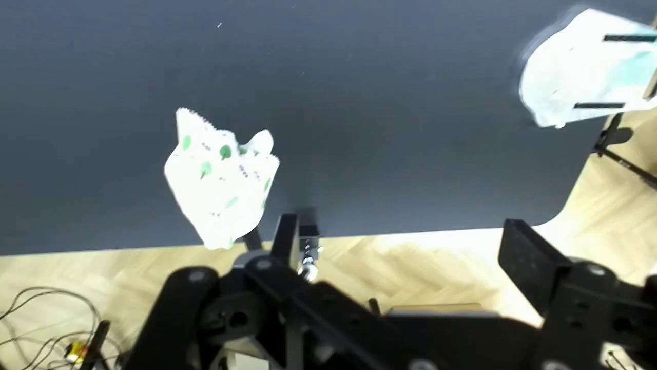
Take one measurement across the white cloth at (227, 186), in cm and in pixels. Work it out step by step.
Real size ≈ 11.0 cm
Edge pixels: (164, 170), (267, 197)
Size in pixels = √((267 - 164)² + (197 - 170)²) = 106 px
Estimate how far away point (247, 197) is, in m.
0.373
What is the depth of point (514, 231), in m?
0.149
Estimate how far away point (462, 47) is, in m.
0.585
